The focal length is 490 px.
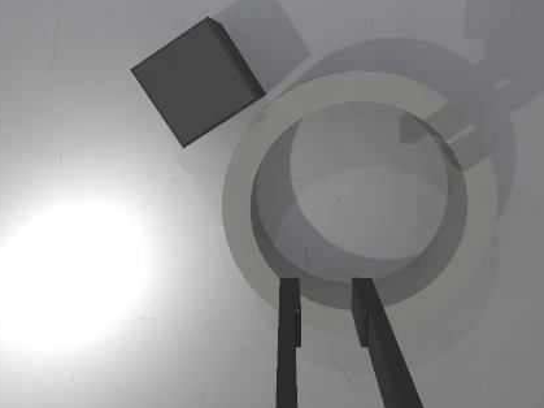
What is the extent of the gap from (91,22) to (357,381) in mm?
182

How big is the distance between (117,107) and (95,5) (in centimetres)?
3.9

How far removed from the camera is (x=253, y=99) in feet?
0.519

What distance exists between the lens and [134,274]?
8.32 inches

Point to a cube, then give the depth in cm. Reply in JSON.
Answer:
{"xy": [197, 81], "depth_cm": 15.8}

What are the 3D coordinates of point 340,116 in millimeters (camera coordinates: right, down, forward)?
(27, -34, 188)

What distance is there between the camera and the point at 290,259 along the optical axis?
0.205m

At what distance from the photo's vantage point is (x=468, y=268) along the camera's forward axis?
176mm

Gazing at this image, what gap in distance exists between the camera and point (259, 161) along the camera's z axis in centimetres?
17.1

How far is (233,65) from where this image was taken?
15.6 cm

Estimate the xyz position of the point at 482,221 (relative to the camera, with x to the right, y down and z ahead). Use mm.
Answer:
(73, 6, 172)

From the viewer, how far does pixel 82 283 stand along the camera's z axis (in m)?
0.214

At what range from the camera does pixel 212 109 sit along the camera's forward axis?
160mm
